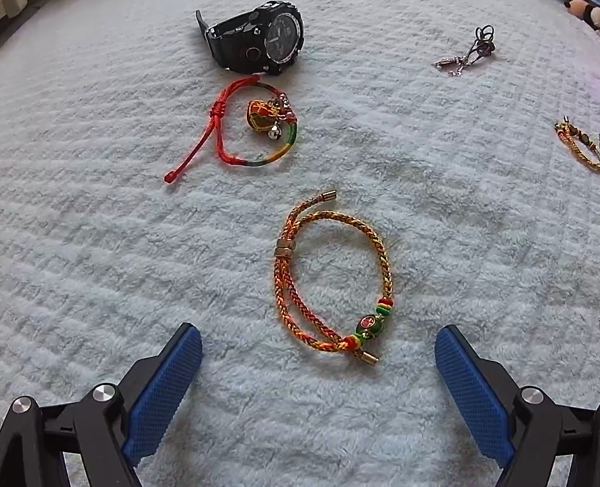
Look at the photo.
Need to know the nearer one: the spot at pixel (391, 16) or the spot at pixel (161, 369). Checking the spot at pixel (391, 16) against the spot at pixel (161, 369), the one with less depth is the spot at pixel (161, 369).
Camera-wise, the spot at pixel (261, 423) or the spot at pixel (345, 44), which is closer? Looking at the spot at pixel (261, 423) and the spot at pixel (345, 44), what sits nearer the lens is the spot at pixel (261, 423).
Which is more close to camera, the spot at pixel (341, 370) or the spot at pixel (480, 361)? Of the spot at pixel (480, 361) and the spot at pixel (341, 370), the one nearer the lens is the spot at pixel (480, 361).
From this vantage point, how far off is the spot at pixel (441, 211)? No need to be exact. The spot at pixel (441, 211) lies at roughly 6 inches from the camera.
